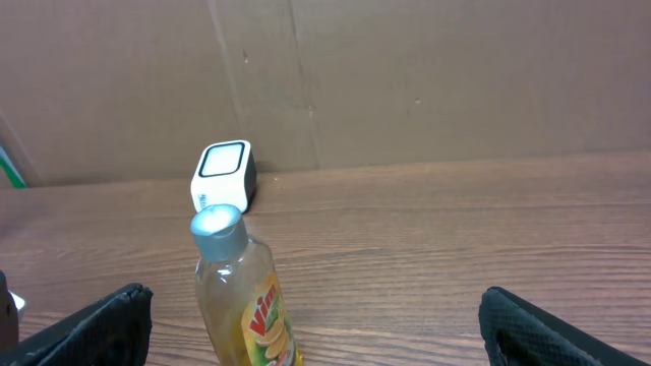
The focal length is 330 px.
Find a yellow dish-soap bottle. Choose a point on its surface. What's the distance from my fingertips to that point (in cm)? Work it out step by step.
Where the fingertips would meet: pixel (321, 302), depth ≈ 9.5 cm
Yellow dish-soap bottle: pixel (236, 280), depth ≈ 21.2 cm
Forward = object depth - fingertip depth = 21.2 - 9.5 = 11.7 cm
Right of the fingertips ≈ -5.5 cm
Down from the fingertips ≈ 2.8 cm
Straight-line distance = √(forward² + right² + down²) = √(11.7² + (-5.5)² + 2.8²) = 13.2 cm
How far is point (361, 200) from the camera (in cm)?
51.9
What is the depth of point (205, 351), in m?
0.309
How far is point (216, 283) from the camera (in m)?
0.210
